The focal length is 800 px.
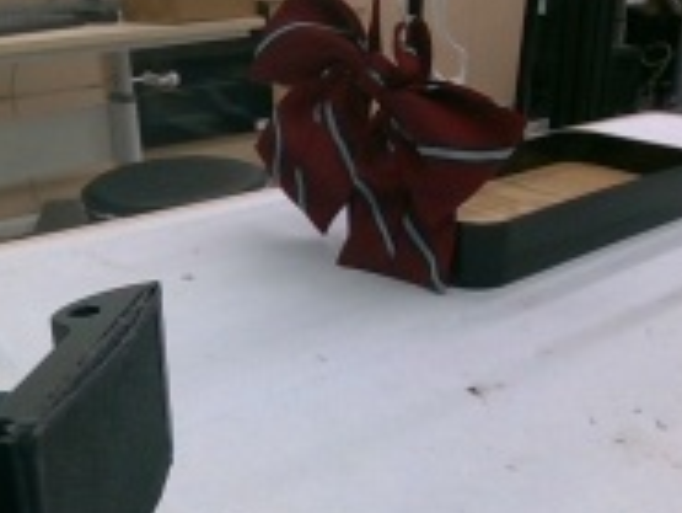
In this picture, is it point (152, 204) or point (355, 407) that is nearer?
point (355, 407)

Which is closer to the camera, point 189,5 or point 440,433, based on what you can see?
point 440,433

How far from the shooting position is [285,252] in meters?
0.396

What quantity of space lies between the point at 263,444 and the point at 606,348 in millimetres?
137

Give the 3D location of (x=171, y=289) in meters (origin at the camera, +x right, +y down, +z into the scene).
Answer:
(-0.074, 0.015, 0.354)

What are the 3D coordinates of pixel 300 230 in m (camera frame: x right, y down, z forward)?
(-0.021, -0.013, 0.427)

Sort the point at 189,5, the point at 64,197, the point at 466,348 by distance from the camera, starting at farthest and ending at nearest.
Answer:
the point at 64,197, the point at 189,5, the point at 466,348

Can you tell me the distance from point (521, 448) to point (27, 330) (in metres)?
0.197

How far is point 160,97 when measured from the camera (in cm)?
273.1

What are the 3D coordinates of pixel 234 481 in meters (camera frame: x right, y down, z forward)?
(-0.030, 0.064, 0.224)

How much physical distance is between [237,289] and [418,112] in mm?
109

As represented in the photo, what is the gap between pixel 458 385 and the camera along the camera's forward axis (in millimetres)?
272

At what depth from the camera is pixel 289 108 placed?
38.1cm

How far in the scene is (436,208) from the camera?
13.22 inches

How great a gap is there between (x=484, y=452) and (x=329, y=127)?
0.596ft

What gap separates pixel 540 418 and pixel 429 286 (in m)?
0.109

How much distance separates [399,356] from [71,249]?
19.5cm

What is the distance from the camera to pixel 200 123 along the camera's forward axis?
9.441 ft

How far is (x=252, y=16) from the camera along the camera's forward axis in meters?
1.754

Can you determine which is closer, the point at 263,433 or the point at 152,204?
the point at 263,433

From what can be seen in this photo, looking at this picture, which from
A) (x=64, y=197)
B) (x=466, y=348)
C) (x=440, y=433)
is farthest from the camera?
(x=64, y=197)

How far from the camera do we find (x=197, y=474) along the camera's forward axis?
22.6 cm

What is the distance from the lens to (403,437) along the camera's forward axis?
0.794 feet
